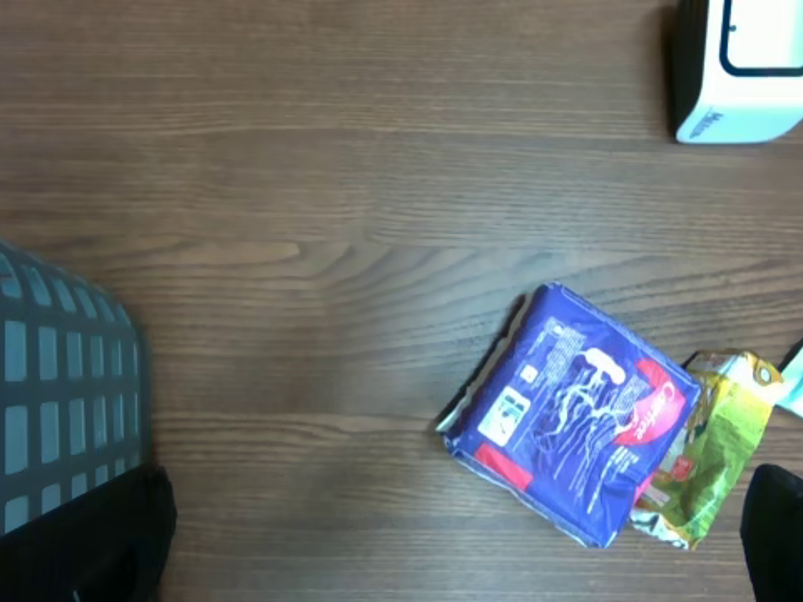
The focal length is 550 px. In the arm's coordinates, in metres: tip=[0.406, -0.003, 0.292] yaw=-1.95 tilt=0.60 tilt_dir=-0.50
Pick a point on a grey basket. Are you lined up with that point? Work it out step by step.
Grey basket: at (29, 350)
Where the gripper would land, going straight down: (414, 406)
Error right in the image ≈ -0.168 m
Error up in the image ≈ 0.030 m
Image right, in the arm's axes = (cos(yaw), sin(yaw)) = (cos(-1.95), sin(-1.95)) = (-0.370, -0.929)
Image up, in the arm's axes = (-sin(yaw), cos(yaw)) = (0.929, -0.370)
Move = error right · image right + error up · image up = -0.168 · (-0.370, -0.929) + 0.030 · (0.929, -0.370) = (0.090, 0.145) m
New position = tip + move = (0.406, -0.003) + (0.090, 0.145) = (0.496, 0.142) m
Length of the move = √(0.090² + 0.145²) = 0.171 m
Lined up (within 0.02 m)? 0.171 ≥ 0.02, so no
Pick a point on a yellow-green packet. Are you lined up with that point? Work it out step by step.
Yellow-green packet: at (675, 510)
Where the gripper would land, going straight down: (414, 406)
Error right in the image ≈ 0.165 m
Error up in the image ≈ -0.062 m
Image right, in the arm's axes = (cos(yaw), sin(yaw)) = (cos(-1.95), sin(-1.95)) = (-0.370, -0.929)
Image up, in the arm's axes = (-sin(yaw), cos(yaw)) = (0.929, -0.370)
Move = error right · image right + error up · image up = 0.165 · (-0.370, -0.929) + (-0.062) · (0.929, -0.370) = (-0.119, -0.130) m
New position = tip + move = (0.406, -0.003) + (-0.119, -0.130) = (0.287, -0.133) m
Length of the move = √((-0.119)² + (-0.130)²) = 0.176 m
Lined up (within 0.02 m)? 0.176 ≥ 0.02, so no
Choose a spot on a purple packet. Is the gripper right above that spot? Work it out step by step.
Purple packet: at (559, 427)
Where the gripper would land, going straight down: (414, 406)
Error right in the image ≈ 0.089 m
Error up in the image ≈ -0.010 m
Image right, in the arm's axes = (cos(yaw), sin(yaw)) = (cos(-1.95), sin(-1.95)) = (-0.370, -0.929)
Image up, in the arm's axes = (-sin(yaw), cos(yaw)) = (0.929, -0.370)
Move = error right · image right + error up · image up = 0.089 · (-0.370, -0.929) + (-0.010) · (0.929, -0.370) = (-0.042, -0.079) m
New position = tip + move = (0.406, -0.003) + (-0.042, -0.079) = (0.364, -0.082) m
Length of the move = √((-0.042)² + (-0.079)²) = 0.089 m
Lined up (within 0.02 m)? 0.089 ≥ 0.02, so no
